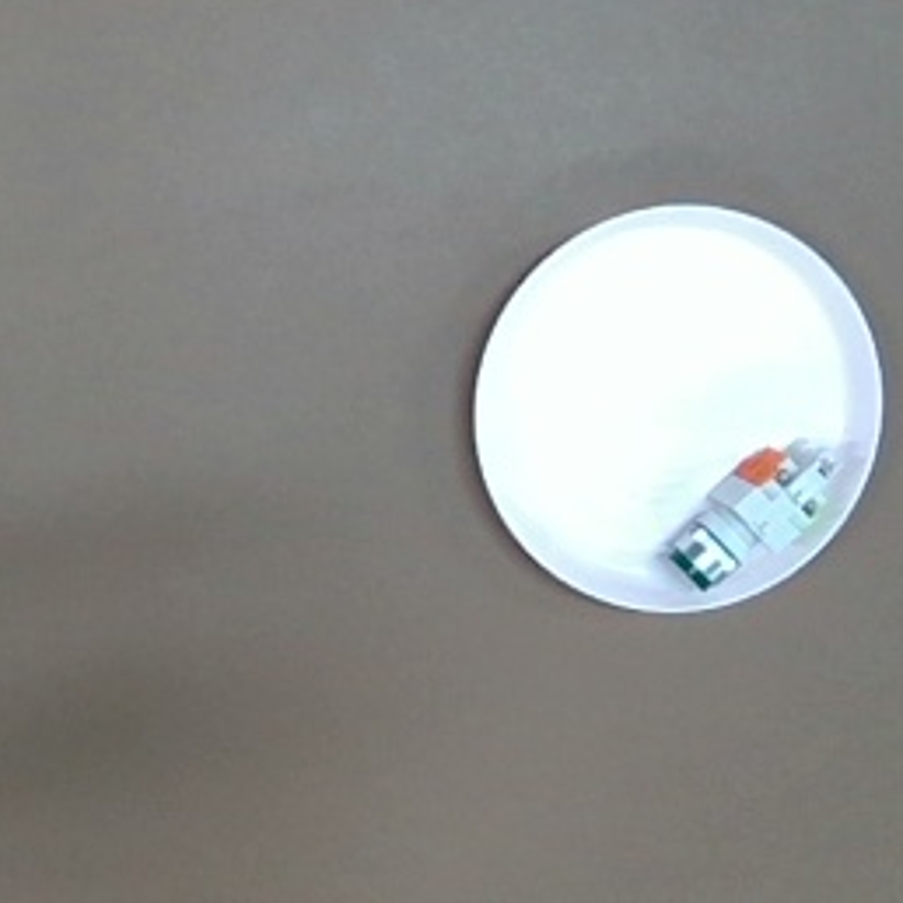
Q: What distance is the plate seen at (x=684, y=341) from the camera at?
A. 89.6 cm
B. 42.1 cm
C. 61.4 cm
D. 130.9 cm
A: C.
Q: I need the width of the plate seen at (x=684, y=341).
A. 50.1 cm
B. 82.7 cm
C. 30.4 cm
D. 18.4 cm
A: D.
